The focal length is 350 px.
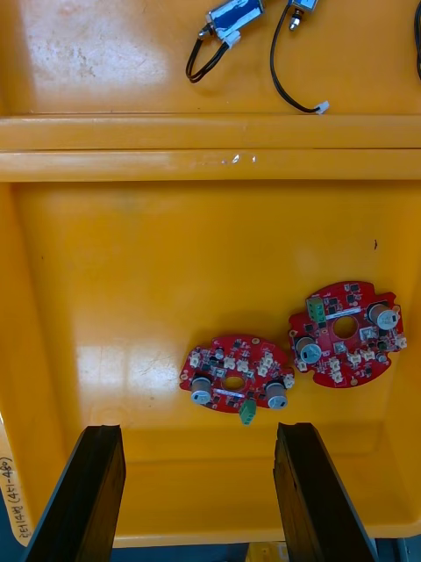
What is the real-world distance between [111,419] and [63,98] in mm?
263

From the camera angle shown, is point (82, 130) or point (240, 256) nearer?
point (82, 130)

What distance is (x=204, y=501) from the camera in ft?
0.986

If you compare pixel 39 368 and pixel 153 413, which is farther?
pixel 153 413

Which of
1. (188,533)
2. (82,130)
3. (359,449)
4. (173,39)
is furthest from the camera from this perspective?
(359,449)

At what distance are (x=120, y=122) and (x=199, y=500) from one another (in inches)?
12.12

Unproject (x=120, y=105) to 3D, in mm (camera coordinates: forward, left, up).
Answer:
(221, 53, 107)

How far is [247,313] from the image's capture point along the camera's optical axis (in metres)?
0.277

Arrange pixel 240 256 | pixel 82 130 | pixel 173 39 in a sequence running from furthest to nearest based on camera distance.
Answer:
pixel 240 256 > pixel 173 39 > pixel 82 130

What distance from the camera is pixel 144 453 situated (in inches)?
12.93

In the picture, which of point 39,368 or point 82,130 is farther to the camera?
point 39,368

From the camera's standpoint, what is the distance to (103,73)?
0.214 metres

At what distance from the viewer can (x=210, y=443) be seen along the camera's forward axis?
32.6 cm

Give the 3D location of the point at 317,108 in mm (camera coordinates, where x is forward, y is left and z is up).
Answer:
(221, -74, 106)

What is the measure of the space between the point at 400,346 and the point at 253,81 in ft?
0.745

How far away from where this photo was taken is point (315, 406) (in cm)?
31.3

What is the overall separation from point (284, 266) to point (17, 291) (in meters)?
0.196

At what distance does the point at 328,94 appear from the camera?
0.727ft

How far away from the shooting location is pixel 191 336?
28.3 cm

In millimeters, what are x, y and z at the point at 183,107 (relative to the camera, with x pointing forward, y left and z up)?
(222, 12, 107)

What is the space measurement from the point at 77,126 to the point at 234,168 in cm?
8.0

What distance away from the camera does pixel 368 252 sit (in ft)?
0.858

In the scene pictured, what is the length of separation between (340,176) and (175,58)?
0.126 m
